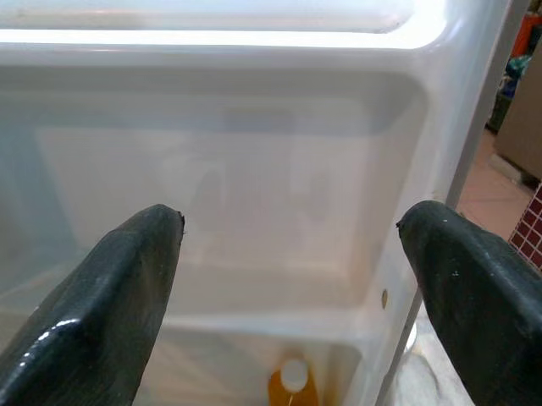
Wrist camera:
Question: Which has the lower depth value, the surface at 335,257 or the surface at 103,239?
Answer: surface at 103,239

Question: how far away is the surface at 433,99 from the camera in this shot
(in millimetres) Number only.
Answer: 156

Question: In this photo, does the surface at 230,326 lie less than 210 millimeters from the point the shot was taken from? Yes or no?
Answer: No

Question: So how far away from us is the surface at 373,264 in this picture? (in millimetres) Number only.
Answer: 256

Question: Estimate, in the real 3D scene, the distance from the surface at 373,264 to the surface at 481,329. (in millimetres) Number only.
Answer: 193

